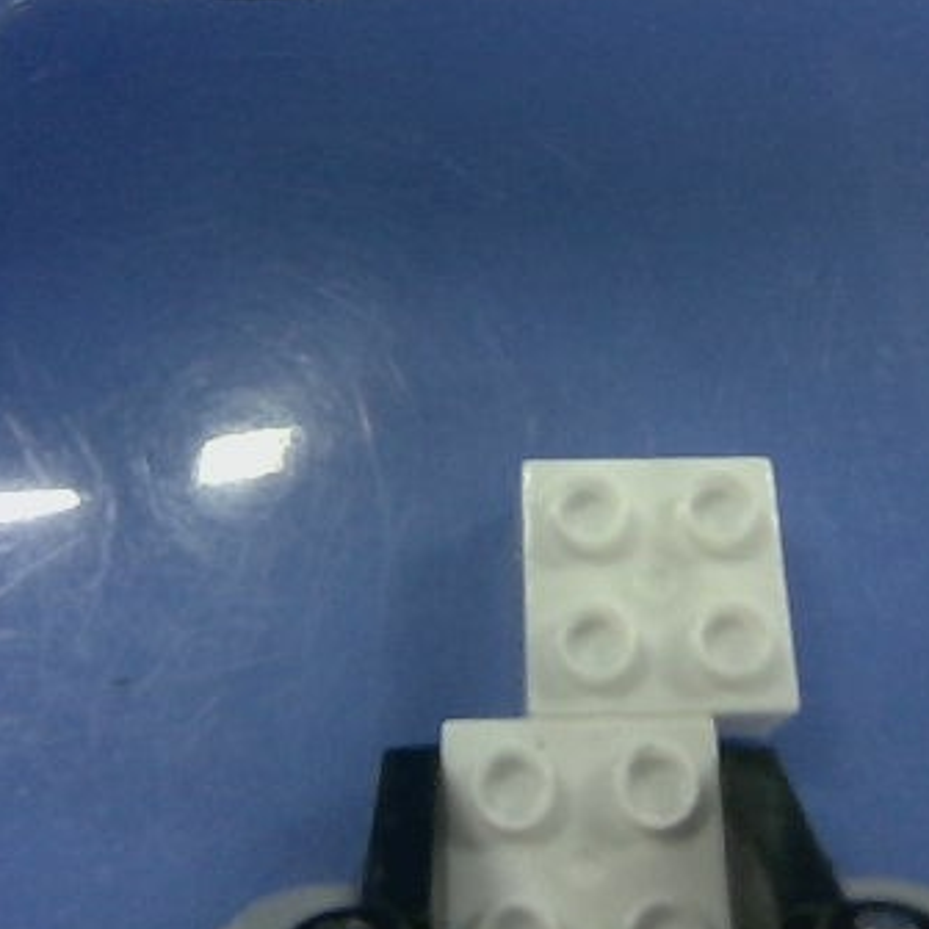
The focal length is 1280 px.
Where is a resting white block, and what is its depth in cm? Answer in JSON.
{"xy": [664, 582], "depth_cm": 15.7}
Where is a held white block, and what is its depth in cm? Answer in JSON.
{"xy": [587, 877], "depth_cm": 14.2}
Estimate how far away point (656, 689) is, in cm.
15.2
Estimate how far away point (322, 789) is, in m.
0.165
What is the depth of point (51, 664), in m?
0.170
